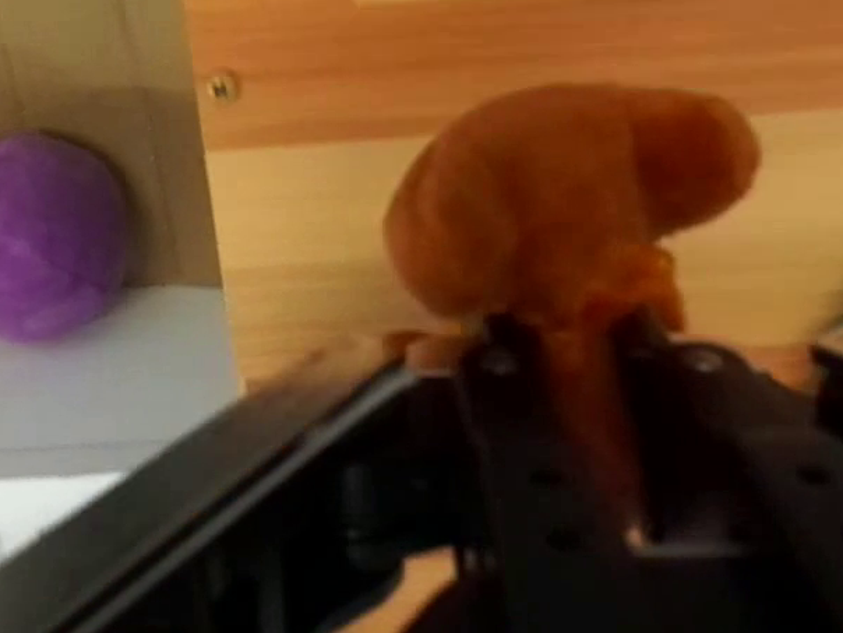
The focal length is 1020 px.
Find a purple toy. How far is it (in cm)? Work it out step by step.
Pixel: (21, 235)
Opposite edges: (23, 133), (23, 344)
Span in pixels = 344 - 133 = 211 px
Physical span ≈ 6.6 cm
Distance from the camera = focal length · physical span / span in pixels = 1020 · 6.6 / 211 = 31.9 cm
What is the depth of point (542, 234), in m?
0.15
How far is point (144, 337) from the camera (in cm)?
34.1
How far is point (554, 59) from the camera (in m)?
0.23
